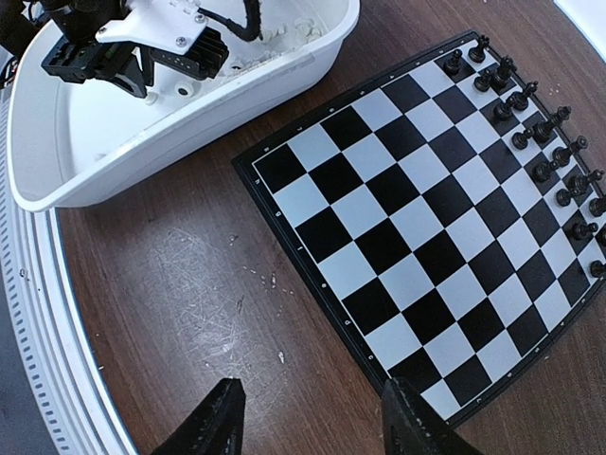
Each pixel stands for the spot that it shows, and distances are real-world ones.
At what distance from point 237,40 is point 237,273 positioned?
23.7cm

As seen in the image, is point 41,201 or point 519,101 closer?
point 41,201

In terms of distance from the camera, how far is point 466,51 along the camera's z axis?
257mm

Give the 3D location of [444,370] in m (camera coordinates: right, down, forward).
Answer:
(0.102, 0.108, 0.209)

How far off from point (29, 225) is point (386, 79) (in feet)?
1.39

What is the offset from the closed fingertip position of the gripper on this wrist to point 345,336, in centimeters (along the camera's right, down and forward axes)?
(2.5, 2.6, 12.9)

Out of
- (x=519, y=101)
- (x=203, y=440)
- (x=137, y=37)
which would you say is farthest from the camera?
(x=519, y=101)

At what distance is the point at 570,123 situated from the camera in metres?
0.25

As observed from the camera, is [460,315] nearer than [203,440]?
No

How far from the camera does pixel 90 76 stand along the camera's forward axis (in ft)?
0.58

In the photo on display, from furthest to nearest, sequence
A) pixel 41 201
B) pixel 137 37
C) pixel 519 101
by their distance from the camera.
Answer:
pixel 519 101, pixel 41 201, pixel 137 37

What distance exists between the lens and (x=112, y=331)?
0.25 meters

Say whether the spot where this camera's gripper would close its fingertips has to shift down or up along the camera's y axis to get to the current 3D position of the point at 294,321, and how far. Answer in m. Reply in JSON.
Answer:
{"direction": "down", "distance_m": 0.020}

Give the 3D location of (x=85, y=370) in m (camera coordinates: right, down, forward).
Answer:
(-0.224, 0.146, 0.247)

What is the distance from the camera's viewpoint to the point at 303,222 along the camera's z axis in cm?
23.9

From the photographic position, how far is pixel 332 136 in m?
0.25

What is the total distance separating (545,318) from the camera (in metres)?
0.21

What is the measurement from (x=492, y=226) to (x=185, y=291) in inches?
10.11

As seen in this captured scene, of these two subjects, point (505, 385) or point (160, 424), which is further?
point (160, 424)

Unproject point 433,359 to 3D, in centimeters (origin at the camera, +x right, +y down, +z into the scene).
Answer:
(9.2, 9.9, 21.1)

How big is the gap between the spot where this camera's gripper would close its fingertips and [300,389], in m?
0.16

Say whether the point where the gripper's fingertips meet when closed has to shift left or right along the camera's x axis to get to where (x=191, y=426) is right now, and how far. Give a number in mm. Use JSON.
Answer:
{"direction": "left", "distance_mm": 30}

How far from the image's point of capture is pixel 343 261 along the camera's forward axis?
0.758 feet

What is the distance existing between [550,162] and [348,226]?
0.19m

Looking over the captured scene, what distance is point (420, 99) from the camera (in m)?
0.25

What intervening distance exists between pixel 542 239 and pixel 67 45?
0.41 metres

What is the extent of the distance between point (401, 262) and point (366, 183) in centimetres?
6.4
